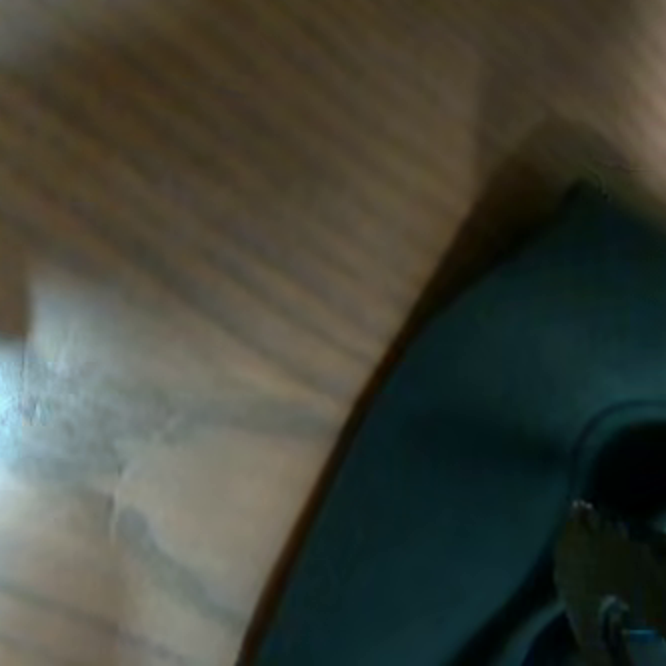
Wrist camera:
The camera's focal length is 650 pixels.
The distance from the fingertips to the black fabric at (609,379) is 12.1 cm.
